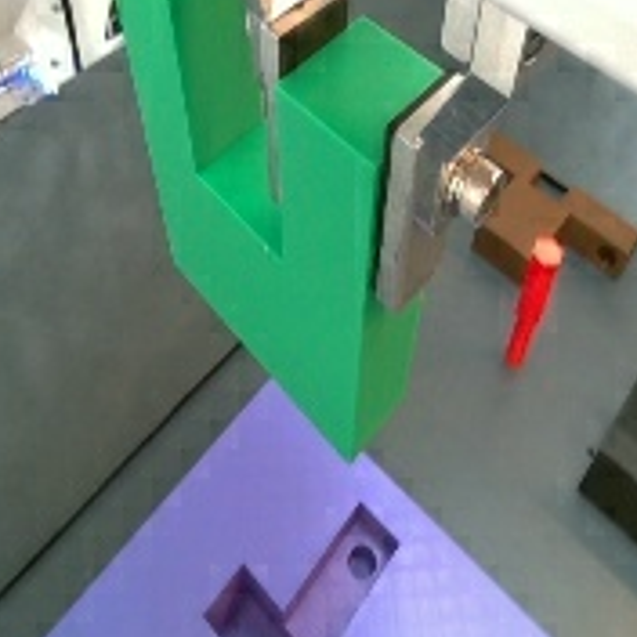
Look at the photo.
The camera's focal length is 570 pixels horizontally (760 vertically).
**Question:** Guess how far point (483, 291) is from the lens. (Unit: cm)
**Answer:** 54.1

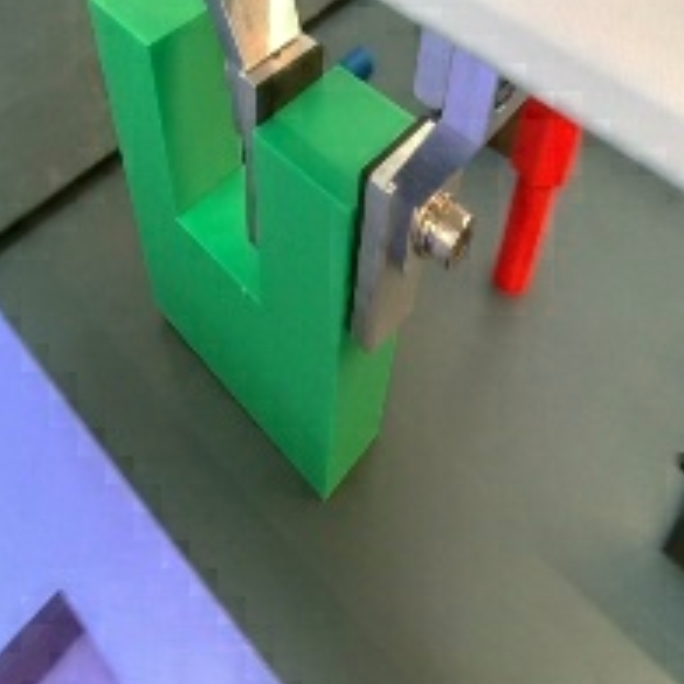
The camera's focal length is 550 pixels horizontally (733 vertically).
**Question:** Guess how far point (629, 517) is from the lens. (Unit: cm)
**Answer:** 19.5

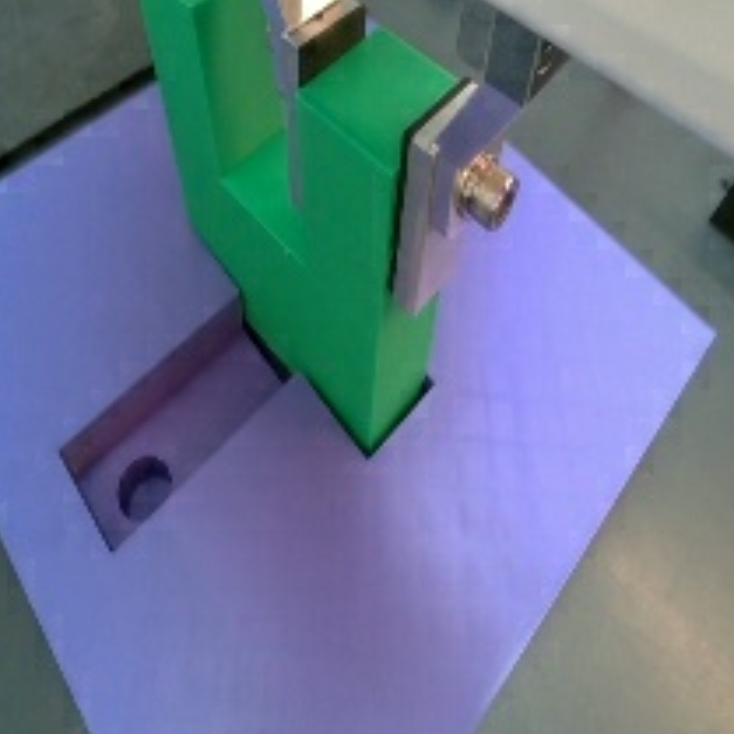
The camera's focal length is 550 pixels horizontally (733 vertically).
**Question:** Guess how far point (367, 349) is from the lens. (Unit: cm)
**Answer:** 15.8

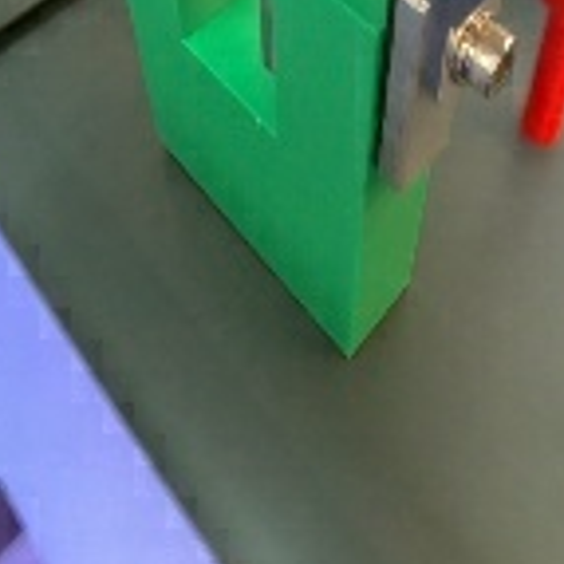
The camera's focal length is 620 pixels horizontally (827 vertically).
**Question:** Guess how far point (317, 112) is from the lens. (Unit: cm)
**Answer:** 14.3

